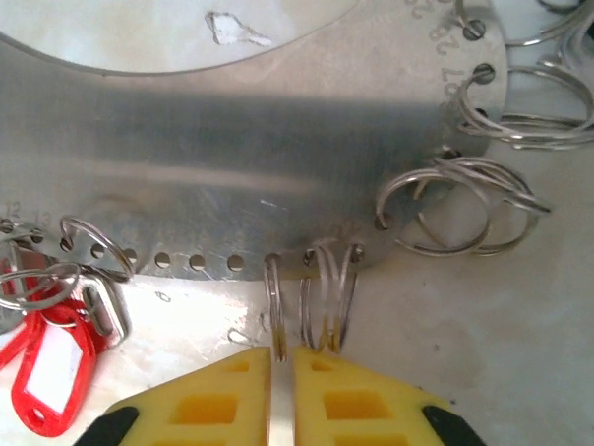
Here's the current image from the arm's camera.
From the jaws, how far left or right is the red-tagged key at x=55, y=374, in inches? 2.7 in left
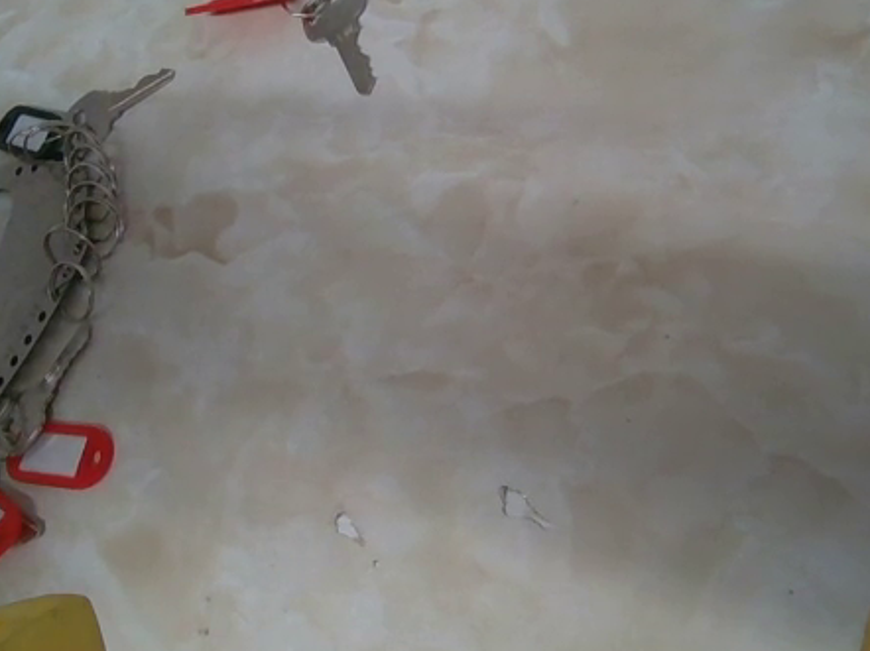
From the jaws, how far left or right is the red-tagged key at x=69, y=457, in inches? 5.7 in left
